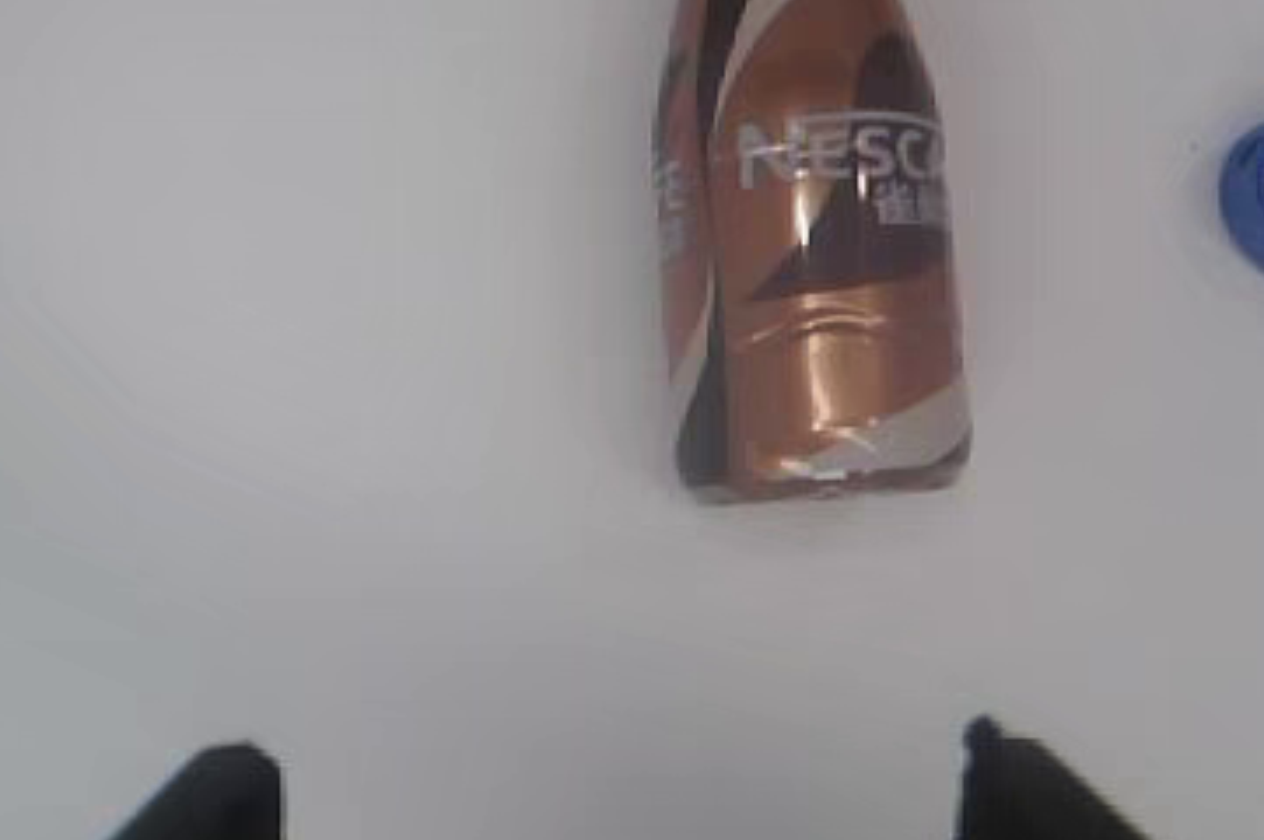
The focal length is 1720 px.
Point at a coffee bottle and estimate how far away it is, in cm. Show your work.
Location: (800, 134)
Edge pixels: (663, 84), (921, 63)
Size in pixels = √((921 − 663)² + (84 − 63)²) = 259 px
Actual size ≈ 4.9 cm
Distance from the camera = focal length × actual size / size in pixels = 1720 × 4.9 / 259 = 32.5 cm
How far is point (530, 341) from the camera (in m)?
0.367
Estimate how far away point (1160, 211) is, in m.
0.373
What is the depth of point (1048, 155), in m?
0.373
